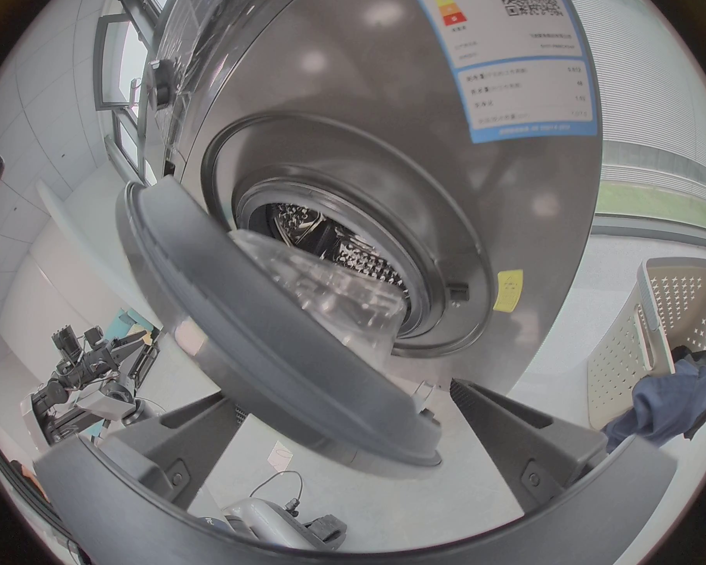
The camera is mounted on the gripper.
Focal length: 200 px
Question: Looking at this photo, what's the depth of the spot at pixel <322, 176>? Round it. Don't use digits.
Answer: Fifteen centimetres

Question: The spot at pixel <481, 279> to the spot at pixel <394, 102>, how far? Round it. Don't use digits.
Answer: Fourteen centimetres

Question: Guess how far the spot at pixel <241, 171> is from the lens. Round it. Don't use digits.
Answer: Eighteen centimetres

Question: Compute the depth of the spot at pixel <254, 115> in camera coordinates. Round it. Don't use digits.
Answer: Twelve centimetres

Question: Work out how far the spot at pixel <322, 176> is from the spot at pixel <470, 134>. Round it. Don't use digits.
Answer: Eleven centimetres

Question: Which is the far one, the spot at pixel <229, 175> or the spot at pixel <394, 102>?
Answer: The spot at pixel <229, 175>

